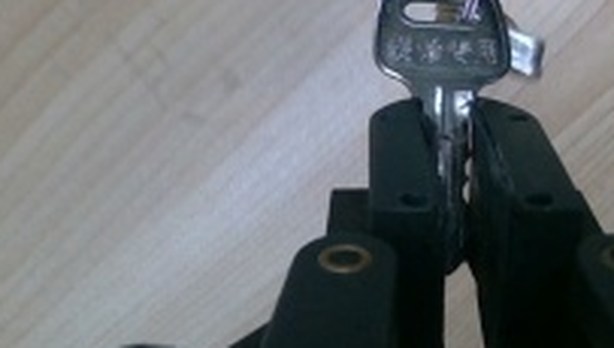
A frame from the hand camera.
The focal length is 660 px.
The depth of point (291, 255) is 8.0 inches.
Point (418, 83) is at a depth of 4.8 inches.
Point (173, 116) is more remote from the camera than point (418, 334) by 4.8 inches.
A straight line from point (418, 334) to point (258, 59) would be 5.3 inches long.
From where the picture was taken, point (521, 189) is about 3.3 inches away.
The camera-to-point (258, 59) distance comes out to 8.1 inches.
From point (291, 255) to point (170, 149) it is 2.0 inches.
